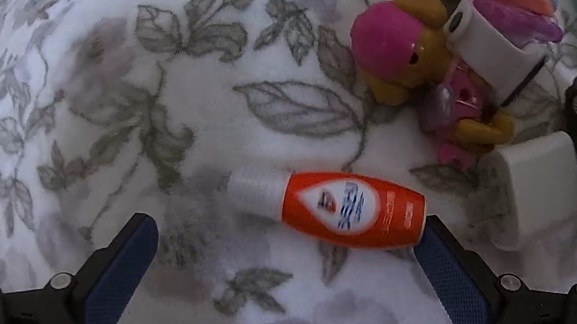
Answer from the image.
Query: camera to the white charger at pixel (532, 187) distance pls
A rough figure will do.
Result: It's about 0.09 metres away.
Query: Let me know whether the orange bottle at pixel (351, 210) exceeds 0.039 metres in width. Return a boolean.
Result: false
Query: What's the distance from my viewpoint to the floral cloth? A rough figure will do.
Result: It's 0.16 metres away.
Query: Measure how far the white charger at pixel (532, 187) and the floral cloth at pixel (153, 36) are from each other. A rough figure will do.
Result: Roughly 0.20 metres in a straight line.
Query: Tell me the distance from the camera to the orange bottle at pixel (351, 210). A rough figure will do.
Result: It's roughly 0.10 metres from the lens.
